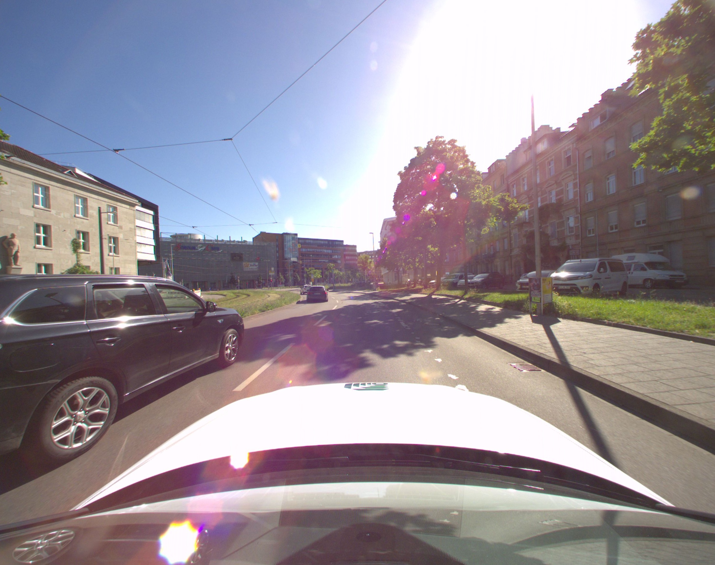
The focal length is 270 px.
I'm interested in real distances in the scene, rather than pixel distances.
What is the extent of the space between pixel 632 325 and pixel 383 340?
565 cm

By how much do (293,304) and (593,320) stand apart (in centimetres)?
1655

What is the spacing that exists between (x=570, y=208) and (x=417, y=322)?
29849mm

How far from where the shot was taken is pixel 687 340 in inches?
192

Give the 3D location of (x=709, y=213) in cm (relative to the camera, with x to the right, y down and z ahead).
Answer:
(2295, -437, 1768)

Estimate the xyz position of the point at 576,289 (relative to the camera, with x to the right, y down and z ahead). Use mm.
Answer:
(9799, 402, 12242)

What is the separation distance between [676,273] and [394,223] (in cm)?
1879

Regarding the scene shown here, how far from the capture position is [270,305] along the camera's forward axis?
15.6 metres

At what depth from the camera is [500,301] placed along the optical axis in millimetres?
12019

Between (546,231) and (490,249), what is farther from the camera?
(490,249)

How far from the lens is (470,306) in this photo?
12742 millimetres

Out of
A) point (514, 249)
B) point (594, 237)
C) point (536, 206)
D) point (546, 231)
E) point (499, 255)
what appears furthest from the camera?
point (499, 255)

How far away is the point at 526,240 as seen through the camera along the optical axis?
37.5 meters

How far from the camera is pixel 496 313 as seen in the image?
9861 mm

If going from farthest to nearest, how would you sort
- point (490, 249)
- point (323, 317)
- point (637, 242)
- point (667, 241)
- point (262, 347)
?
1. point (490, 249)
2. point (637, 242)
3. point (667, 241)
4. point (323, 317)
5. point (262, 347)

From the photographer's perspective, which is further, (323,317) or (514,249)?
(514,249)

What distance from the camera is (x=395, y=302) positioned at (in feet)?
64.9

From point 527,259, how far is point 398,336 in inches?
1437

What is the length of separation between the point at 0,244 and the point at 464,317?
34648 mm

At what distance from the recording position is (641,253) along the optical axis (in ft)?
61.9

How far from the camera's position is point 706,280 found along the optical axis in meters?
18.0

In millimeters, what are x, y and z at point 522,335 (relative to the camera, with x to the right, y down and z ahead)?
(3757, 1276, 6297)

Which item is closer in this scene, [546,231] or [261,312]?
[261,312]
